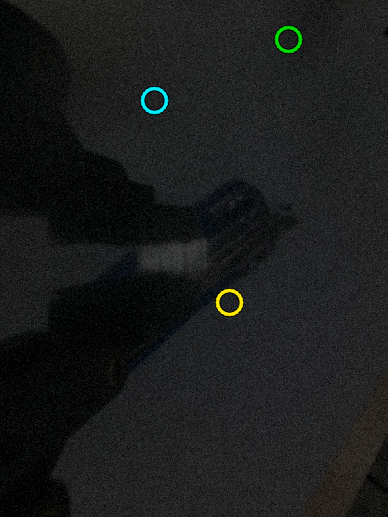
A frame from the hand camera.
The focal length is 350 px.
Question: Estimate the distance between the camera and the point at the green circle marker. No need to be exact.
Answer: 271 mm

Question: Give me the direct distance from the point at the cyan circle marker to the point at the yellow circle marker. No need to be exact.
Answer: 141 mm

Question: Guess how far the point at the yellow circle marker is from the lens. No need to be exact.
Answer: 247 mm

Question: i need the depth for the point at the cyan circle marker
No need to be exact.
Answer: 205 mm

